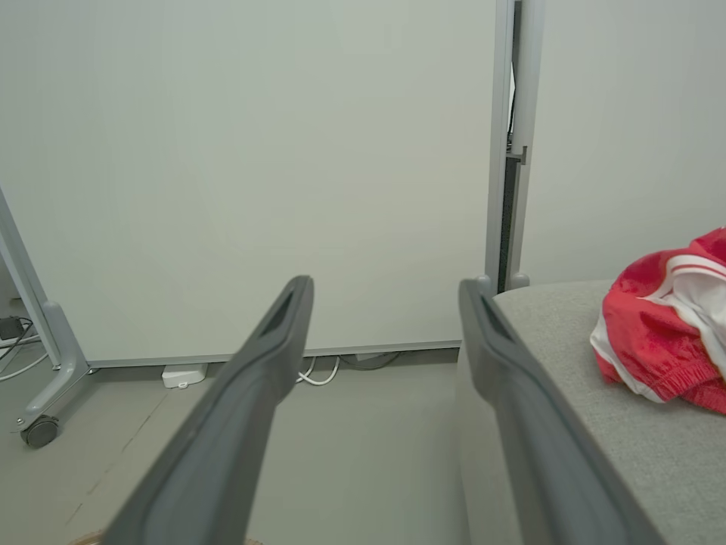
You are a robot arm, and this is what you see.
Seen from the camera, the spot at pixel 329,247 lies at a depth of 0.767 m.
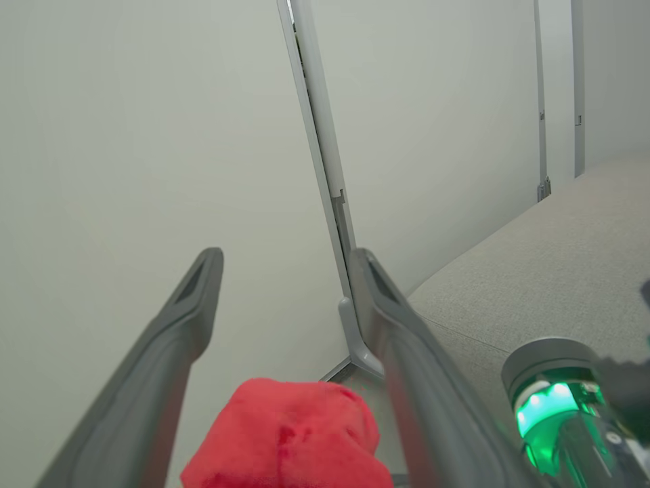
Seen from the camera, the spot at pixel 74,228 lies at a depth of 0.465 m.
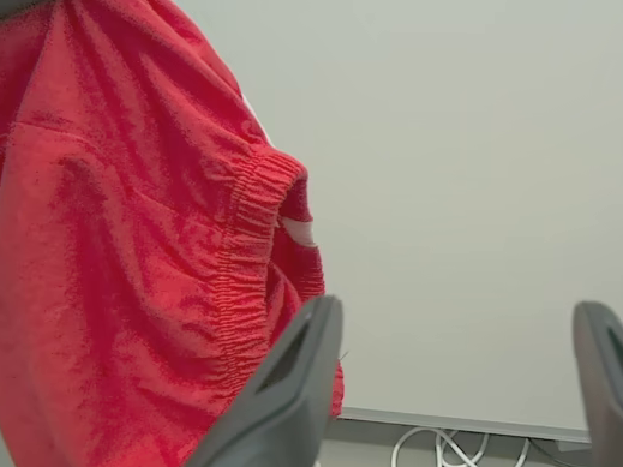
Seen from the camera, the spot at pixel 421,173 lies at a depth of 0.712 m.
